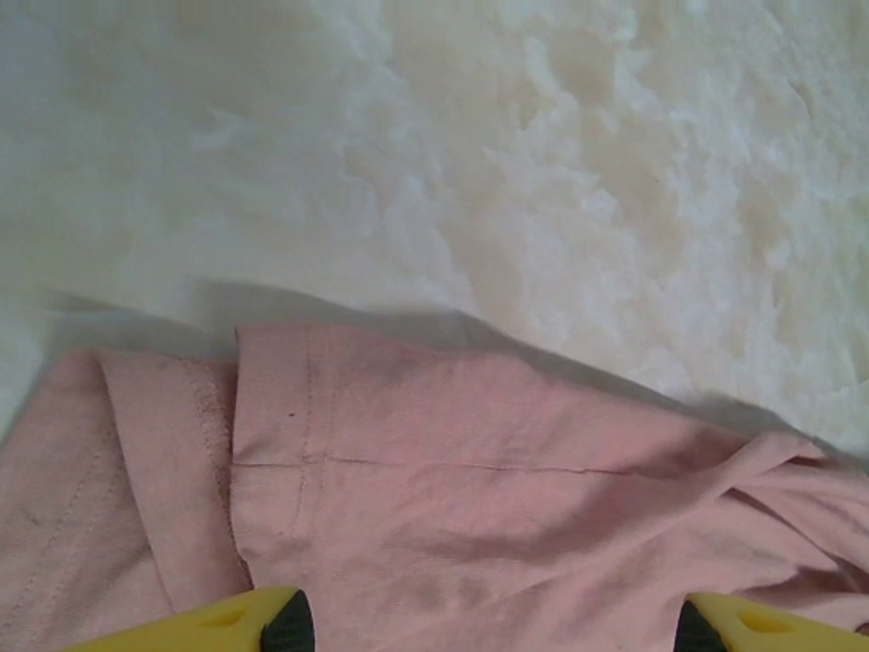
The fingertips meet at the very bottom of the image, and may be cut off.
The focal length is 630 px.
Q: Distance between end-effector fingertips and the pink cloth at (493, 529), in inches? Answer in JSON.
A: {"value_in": 4.6}
